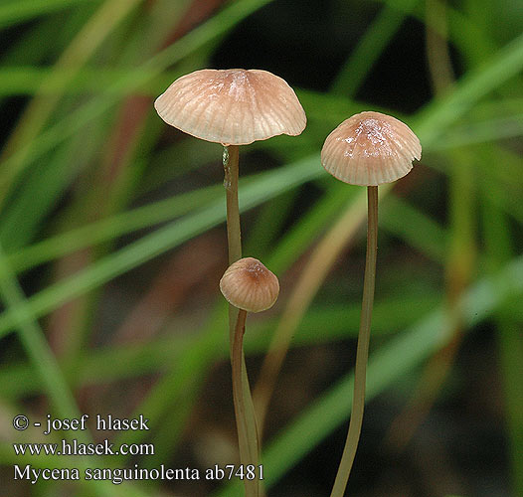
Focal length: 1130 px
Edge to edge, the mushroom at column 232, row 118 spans 1.0 centimetres.
